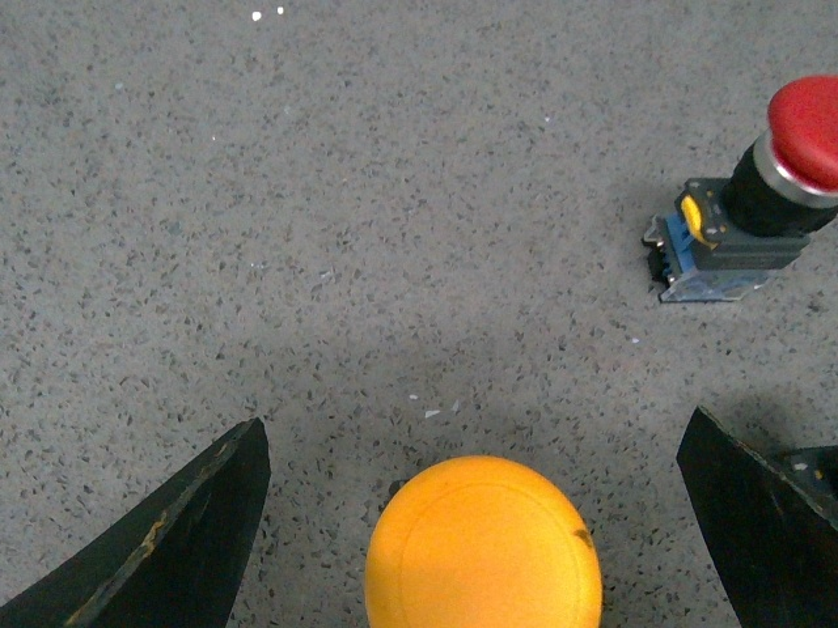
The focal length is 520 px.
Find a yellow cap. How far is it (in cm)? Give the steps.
Pixel: (481, 546)
Opposite edges: (371, 542), (591, 542)
Span in the image = 591 − 371 = 220 px
Actual span ≈ 3.6 cm
Depth = focal length × actual span ÷ span in the image = 520 × 3.6 ÷ 220 = 8.5 cm
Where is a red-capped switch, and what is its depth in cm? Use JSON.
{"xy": [735, 229], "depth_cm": 16.4}
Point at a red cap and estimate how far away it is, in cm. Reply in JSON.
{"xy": [804, 107], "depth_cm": 13.8}
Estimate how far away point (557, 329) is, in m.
0.186
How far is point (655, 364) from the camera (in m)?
0.183
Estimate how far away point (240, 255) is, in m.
0.187
